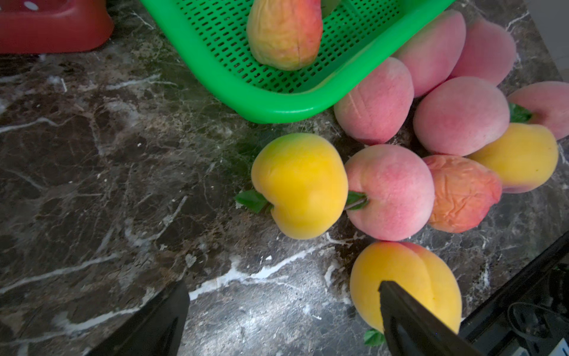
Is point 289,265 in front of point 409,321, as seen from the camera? Nope.
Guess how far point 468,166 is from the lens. About 18.9 centimeters.
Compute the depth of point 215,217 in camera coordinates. About 19.1 centimeters.
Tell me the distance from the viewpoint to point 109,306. About 16.1 centimeters.
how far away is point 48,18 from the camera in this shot About 14.8 centimeters.
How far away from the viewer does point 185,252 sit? About 18.0 centimeters.
